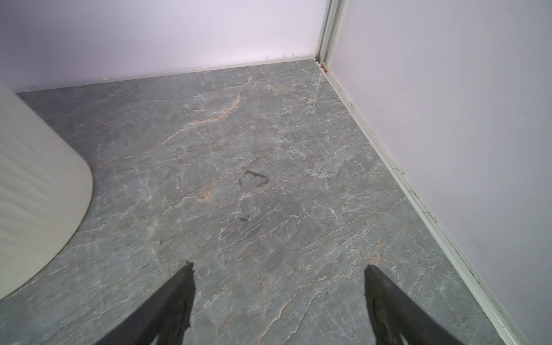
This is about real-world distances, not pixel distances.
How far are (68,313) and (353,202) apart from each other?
1.217 feet

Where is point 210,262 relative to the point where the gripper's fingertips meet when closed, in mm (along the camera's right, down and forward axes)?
(-87, 65, 152)

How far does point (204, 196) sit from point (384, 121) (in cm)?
36.6

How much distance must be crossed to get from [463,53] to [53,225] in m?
0.542

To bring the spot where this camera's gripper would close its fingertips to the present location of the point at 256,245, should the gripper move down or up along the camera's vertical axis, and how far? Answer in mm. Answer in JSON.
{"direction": "down", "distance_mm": 49}

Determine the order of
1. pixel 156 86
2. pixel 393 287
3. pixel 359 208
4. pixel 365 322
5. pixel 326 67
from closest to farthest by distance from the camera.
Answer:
pixel 393 287 < pixel 365 322 < pixel 359 208 < pixel 156 86 < pixel 326 67

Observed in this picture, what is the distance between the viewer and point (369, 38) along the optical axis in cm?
39.3

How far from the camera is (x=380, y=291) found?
79mm

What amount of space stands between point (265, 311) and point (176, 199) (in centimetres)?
18.7

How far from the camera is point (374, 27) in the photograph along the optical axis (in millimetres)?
377

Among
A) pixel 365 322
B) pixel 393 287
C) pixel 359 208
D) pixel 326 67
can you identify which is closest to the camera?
pixel 393 287

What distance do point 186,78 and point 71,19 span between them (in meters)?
0.199

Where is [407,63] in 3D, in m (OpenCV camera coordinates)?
(0.215, -0.162, 0.324)

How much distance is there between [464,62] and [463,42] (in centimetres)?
2.4

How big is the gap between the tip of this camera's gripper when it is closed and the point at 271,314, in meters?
0.170

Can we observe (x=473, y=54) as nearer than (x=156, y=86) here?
Yes

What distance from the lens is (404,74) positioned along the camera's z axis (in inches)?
13.21

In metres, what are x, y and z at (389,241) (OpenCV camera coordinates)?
(0.157, 0.100, 0.277)

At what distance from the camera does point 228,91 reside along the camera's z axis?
0.420 meters

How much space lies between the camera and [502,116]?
22.9 cm

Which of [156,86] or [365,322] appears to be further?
[156,86]

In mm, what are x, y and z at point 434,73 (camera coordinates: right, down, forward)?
(232, -130, 289)

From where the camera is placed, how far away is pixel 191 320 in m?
0.215

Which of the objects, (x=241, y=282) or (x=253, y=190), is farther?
(x=253, y=190)

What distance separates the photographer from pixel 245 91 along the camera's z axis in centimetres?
42.5

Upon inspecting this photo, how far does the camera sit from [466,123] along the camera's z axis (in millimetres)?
264

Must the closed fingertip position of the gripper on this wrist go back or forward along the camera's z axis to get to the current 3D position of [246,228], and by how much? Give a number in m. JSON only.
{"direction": "forward", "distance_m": 0.178}
